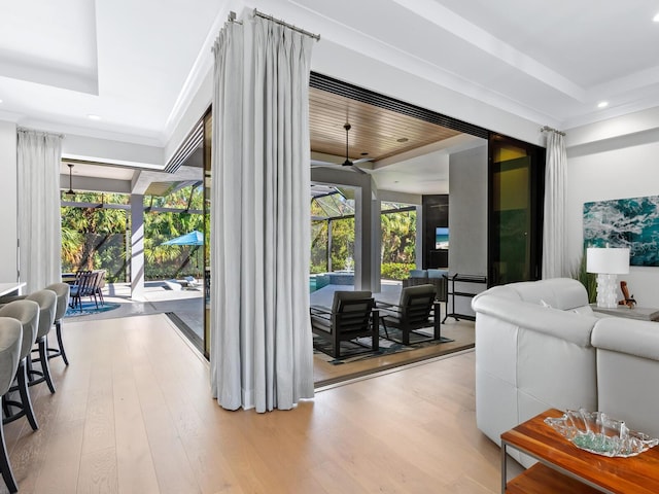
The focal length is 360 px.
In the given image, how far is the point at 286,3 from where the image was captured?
9.32 feet

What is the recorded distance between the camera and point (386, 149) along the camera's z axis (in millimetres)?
7234

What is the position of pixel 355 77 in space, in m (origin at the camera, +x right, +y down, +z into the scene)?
(0.24, -1.57, 3.34)

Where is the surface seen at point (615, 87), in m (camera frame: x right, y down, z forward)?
(3.60, -2.00, 4.54)

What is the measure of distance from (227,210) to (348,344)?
106 inches

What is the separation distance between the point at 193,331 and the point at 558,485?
476 centimetres

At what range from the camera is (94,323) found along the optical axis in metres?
5.68

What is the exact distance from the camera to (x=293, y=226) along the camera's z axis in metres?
2.82

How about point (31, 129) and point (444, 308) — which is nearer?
point (31, 129)

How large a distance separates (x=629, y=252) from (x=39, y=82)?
24.5 ft

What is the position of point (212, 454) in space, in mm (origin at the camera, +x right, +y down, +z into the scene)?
(-686, 1218, 2115)

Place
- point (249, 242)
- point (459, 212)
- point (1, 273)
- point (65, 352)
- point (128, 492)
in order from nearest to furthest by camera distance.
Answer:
point (128, 492)
point (249, 242)
point (65, 352)
point (1, 273)
point (459, 212)

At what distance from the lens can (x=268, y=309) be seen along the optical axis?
269cm

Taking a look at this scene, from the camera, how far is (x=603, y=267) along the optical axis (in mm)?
4172

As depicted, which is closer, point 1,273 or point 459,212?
point 1,273

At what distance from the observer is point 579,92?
15.4ft

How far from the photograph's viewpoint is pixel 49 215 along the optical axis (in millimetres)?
5387

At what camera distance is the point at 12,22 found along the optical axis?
10.7 ft

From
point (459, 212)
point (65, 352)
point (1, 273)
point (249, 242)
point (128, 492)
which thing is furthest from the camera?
point (459, 212)

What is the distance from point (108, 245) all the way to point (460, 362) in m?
10.0

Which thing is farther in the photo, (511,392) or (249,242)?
(249,242)

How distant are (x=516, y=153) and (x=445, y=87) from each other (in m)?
1.77

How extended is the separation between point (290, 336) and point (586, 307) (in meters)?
2.87
